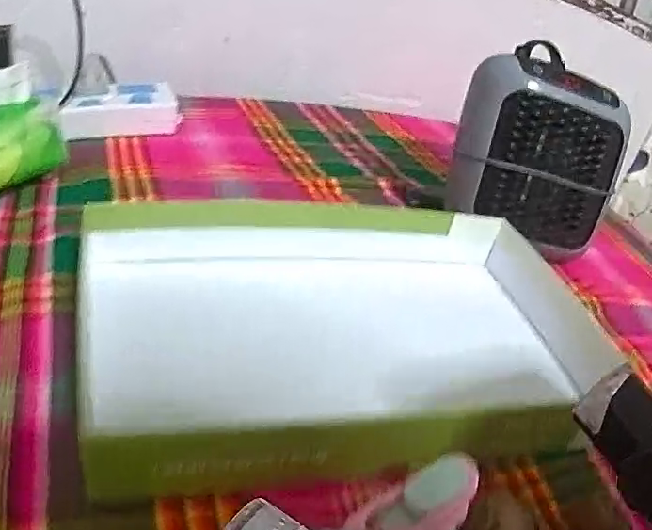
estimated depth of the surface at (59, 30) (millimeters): 509
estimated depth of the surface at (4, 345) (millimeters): 221
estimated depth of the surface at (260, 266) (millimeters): 303
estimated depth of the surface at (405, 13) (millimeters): 602
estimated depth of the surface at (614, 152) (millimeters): 353
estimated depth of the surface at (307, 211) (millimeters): 302
